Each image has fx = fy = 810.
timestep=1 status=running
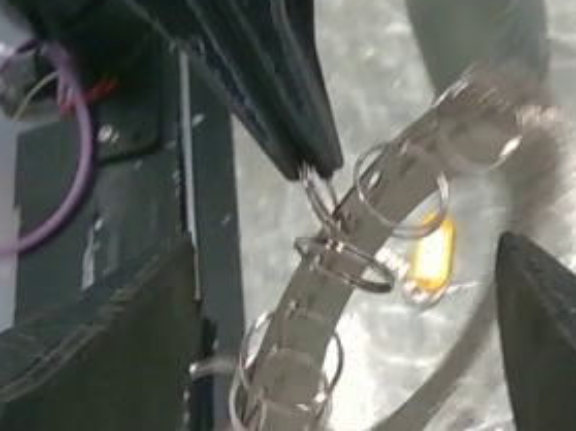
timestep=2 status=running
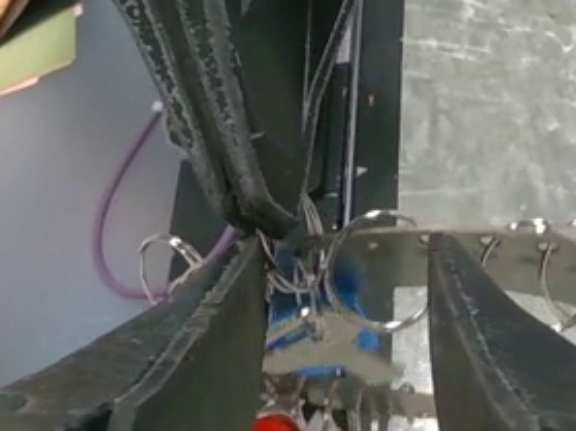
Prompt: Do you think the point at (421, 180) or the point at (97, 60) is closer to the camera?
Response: Of the point at (421, 180) and the point at (97, 60), the shallower in depth is the point at (421, 180).

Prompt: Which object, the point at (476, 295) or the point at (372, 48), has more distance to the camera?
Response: Between the point at (476, 295) and the point at (372, 48), the greater distance from the camera belongs to the point at (372, 48).

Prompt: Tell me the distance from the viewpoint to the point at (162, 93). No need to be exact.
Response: The camera depth at the point at (162, 93) is 6 inches.

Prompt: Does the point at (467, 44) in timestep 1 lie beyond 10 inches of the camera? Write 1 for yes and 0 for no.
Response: 1

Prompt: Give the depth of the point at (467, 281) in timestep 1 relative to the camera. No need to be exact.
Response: Measured from the camera, the point at (467, 281) in timestep 1 is 18 inches away.

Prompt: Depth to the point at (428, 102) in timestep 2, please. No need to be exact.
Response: The distance from the camera to the point at (428, 102) in timestep 2 is 22 inches.

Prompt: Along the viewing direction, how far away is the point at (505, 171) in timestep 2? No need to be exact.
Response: The estimated depth of the point at (505, 171) in timestep 2 from the camera is 20 inches.

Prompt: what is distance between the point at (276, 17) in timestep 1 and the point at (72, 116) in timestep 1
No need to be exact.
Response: distance from the point at (276, 17) in timestep 1 to the point at (72, 116) in timestep 1 is roughly 19 inches

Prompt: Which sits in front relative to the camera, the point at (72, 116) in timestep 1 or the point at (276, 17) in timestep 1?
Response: The point at (72, 116) in timestep 1 and the point at (276, 17) in timestep 1 differ in depth, and the closer of them is the point at (276, 17) in timestep 1.

